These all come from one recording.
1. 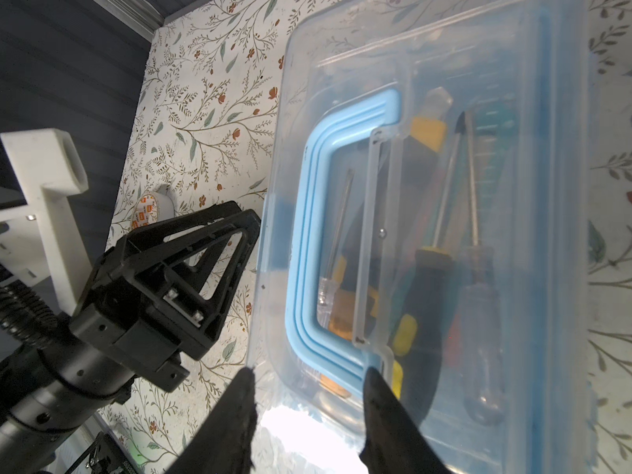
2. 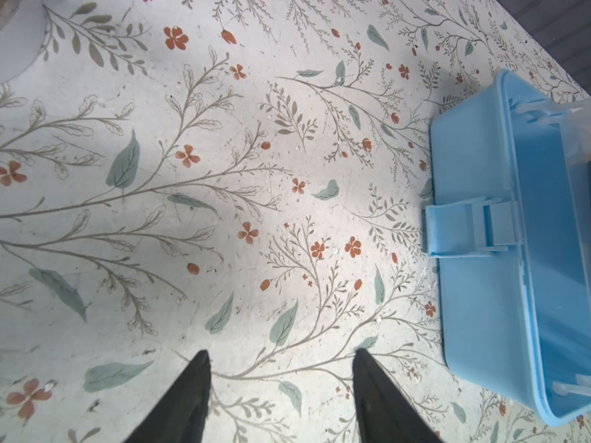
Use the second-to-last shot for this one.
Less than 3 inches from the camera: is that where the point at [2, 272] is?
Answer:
no
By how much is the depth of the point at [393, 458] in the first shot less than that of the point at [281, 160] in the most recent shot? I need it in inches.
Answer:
5.1 inches
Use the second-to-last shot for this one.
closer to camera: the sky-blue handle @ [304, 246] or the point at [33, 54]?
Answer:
the sky-blue handle @ [304, 246]
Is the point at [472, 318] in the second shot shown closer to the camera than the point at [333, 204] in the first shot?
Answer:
no
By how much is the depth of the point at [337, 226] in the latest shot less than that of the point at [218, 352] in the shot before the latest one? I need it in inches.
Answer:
4.9 inches
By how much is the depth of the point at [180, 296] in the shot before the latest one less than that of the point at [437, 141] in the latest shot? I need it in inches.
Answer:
4.8 inches
